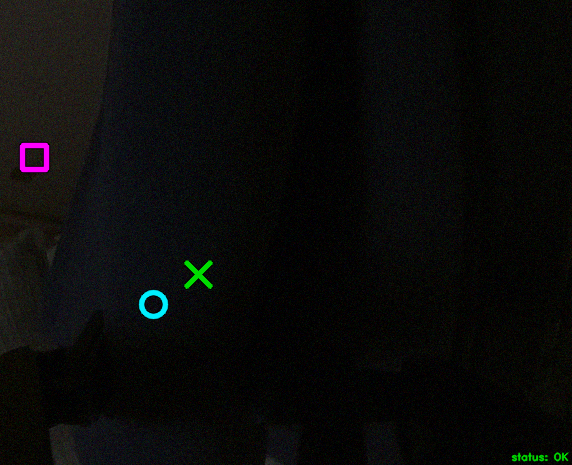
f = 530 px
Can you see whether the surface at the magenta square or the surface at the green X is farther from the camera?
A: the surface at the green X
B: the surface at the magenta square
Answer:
B
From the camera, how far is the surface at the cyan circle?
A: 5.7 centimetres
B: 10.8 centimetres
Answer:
B
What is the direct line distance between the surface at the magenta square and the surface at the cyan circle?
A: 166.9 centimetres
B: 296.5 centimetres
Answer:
A
